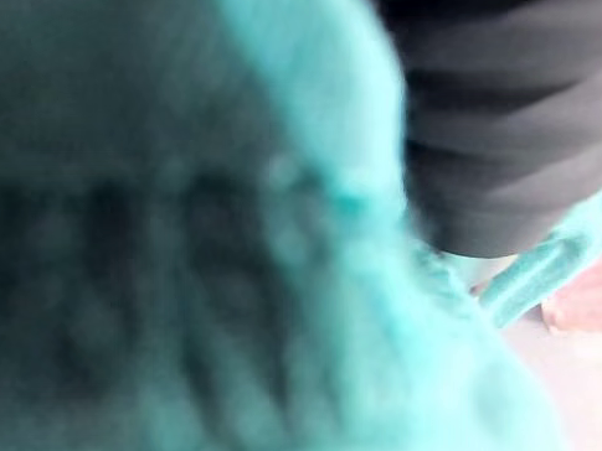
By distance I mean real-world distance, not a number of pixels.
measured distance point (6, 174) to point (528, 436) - 9 centimetres.
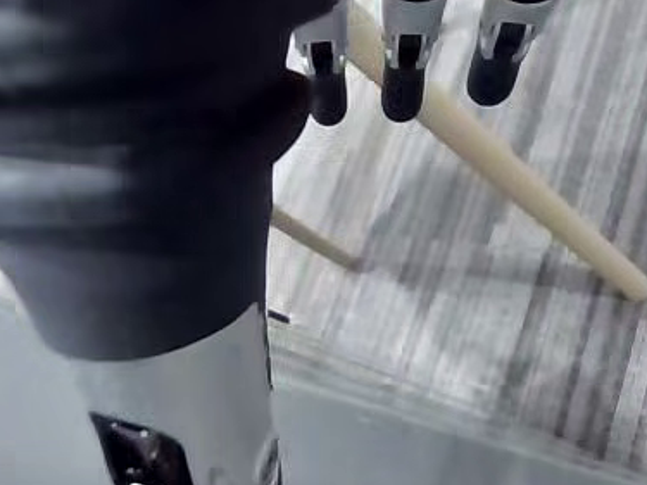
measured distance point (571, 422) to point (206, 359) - 58 centimetres.
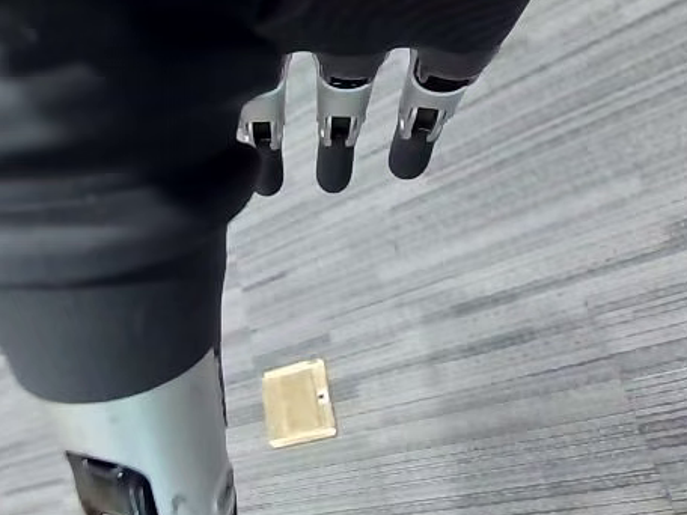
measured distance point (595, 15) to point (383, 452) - 67 centimetres.
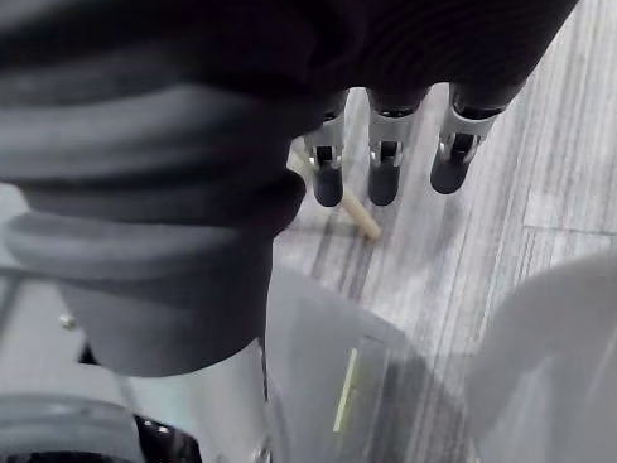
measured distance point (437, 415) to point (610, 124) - 46 centimetres.
